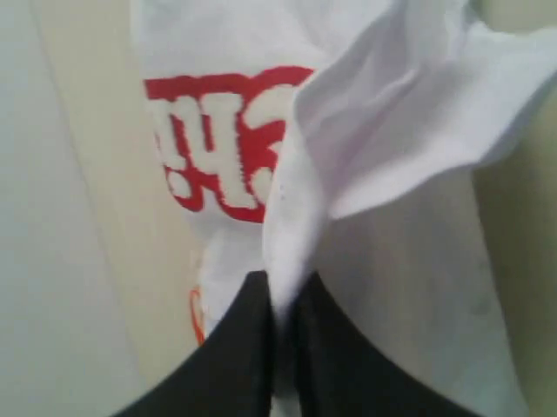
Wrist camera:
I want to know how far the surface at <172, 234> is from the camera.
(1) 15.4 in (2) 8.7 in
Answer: 1
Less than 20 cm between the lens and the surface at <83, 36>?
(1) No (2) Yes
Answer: 1
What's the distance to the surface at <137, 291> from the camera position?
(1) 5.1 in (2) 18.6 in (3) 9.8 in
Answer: 2
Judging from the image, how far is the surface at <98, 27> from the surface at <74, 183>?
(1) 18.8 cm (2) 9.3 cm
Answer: 1
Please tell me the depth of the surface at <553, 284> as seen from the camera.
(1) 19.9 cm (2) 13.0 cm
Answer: 1
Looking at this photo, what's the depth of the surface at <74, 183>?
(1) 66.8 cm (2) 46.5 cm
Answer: 2
